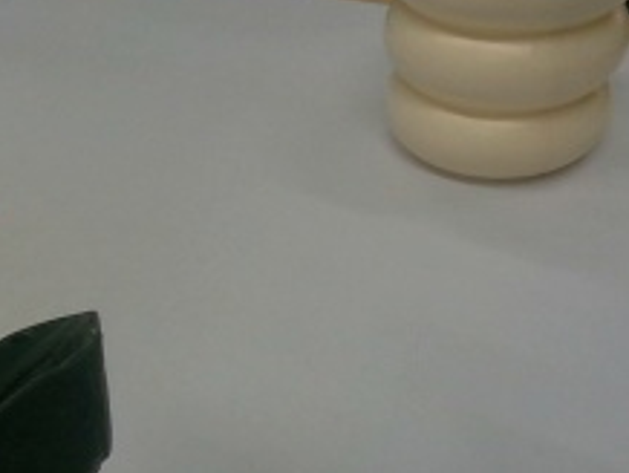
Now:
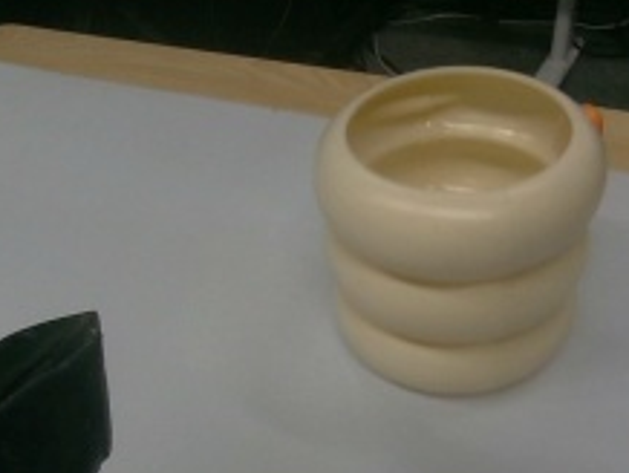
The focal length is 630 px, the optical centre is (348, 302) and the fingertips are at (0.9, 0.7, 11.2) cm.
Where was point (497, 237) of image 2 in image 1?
out of view
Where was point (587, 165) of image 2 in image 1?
out of view
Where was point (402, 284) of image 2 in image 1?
[453, 37]
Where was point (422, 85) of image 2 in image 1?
out of view
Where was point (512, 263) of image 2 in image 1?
[560, 13]
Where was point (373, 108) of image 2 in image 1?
out of view
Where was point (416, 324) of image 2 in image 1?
[464, 87]
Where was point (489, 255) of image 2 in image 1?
out of view
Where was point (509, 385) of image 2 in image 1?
[547, 173]
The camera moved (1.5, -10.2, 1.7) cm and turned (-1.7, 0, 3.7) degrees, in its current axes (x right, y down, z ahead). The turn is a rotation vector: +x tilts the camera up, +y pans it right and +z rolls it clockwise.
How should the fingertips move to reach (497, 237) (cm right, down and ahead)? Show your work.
Same point in image 1: out of view, so can't triangulate
Depth: about 19.7 cm
Right of the camera = (x - centre x) * depth / focal length = (497 - 348) * 19.7 / 630 = 4.7 cm
Down from the camera = (y - centre y) * depth / focal length = (237 - 302) * 19.7 / 630 = -2.0 cm
Offset = (right, down, depth) - fingertips = (4.7, -2.0, 19.7) - (0.9, 0.7, 11.2) = (3.8, -2.7, 8.5) cm
Between the fingers? no
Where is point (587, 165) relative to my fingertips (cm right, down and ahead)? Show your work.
Same point in image 1: out of view, so can't triangulate
Depth: about 20.4 cm
Right of the camera = (x - centre x) * depth / focal length = (587 - 348) * 20.4 / 630 = 7.7 cm
Down from the camera = (y - centre y) * depth / focal length = (165 - 302) * 20.4 / 630 = -4.4 cm
Offset = (right, down, depth) - fingertips = (7.7, -4.4, 20.4) - (0.9, 0.7, 11.2) = (6.8, -5.1, 9.2) cm
Between the fingers? no
